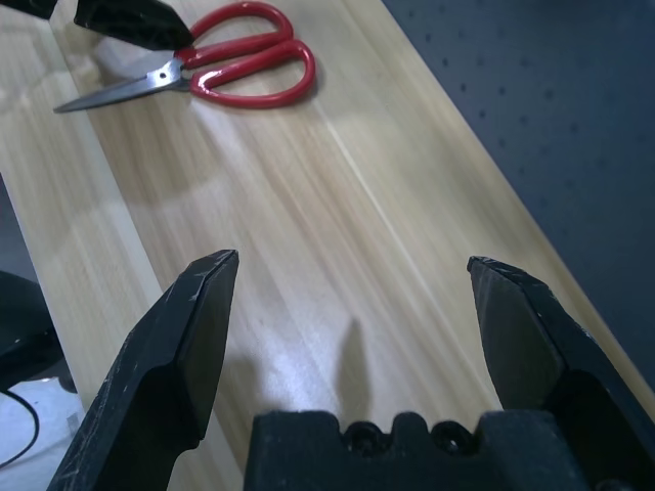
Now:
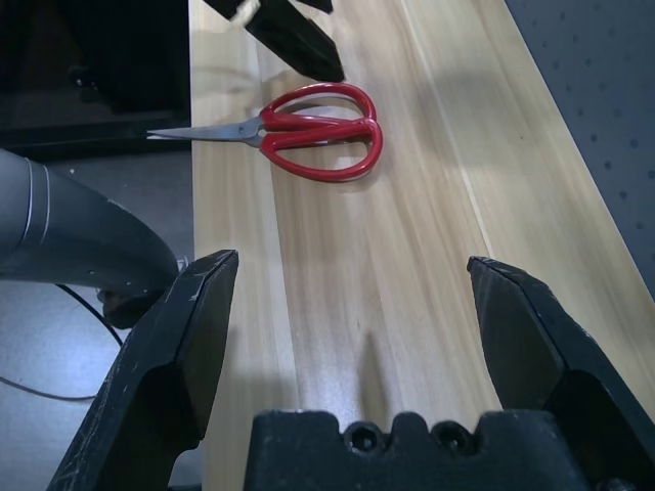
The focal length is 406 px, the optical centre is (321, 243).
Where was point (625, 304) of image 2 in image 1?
[506, 220]
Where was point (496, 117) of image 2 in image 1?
[348, 57]
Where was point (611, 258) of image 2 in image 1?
[485, 179]
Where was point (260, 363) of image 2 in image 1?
hidden
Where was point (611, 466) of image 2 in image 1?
on the gripper
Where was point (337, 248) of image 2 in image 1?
[214, 245]
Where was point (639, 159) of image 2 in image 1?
[488, 76]
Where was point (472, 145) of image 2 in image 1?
[331, 94]
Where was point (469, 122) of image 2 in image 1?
[322, 68]
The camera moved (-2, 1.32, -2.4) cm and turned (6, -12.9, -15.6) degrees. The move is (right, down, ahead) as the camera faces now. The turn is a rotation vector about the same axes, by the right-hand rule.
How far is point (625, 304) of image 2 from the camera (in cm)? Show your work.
Match in image 1: (506, 220)
Lens distortion: small
With the camera's turn undone = (506, 220) rotated by (-6, 12.9, 15.6) degrees = (625, 334)
Shift in y = 334 − 304 = 30 px
Pixels from centre = 334 − 243 = 91 px
Depth = (focal length × move down − pixels from centre × move ahead) ÷ shift = (406 × 1.32 − 91 × (-2.4)) ÷ 30 = (535.92 − (-218.4)) ÷ 30 = 754.32 ÷ 30 = 25.1 cm
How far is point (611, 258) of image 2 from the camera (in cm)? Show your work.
Match in image 1: (485, 179)
Lens distortion: small
With the camera's turn undone = (485, 179) rotated by (-6, 12.9, 15.6) degrees = (609, 282)
Shift in y = 282 − 258 = 24 px
Pixels from centre = 282 − 243 = 39 px
Depth = (focal length × move down − pixels from centre × move ahead) ÷ shift = (406 × 1.32 − 39 × (-2.4)) ÷ 24 = (535.92 − (-93.6)) ÷ 24 = 629.52 ÷ 24 = 26.2 cm
